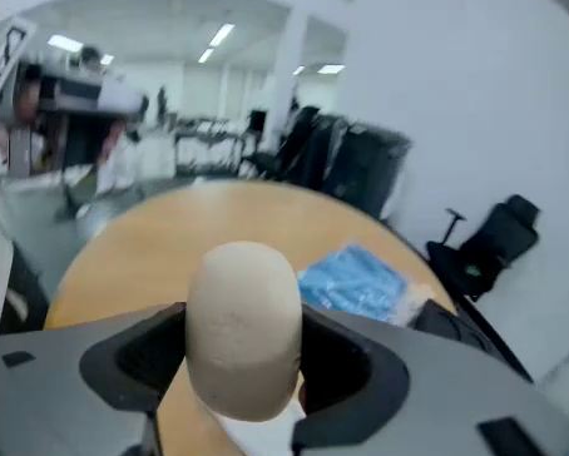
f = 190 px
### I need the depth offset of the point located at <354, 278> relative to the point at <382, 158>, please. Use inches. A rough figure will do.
about -41 inches

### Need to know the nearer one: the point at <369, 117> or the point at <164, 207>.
the point at <164, 207>

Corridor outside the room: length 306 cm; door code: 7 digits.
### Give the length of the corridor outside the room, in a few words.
306 cm

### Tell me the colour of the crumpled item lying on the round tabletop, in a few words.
Light blue

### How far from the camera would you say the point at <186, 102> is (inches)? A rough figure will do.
about 183 inches

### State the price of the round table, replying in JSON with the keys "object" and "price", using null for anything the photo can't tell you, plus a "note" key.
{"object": "round table", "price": null, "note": "The price can't be told from the photo."}

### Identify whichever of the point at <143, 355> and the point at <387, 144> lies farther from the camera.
the point at <387, 144>

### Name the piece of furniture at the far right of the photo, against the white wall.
An office chair

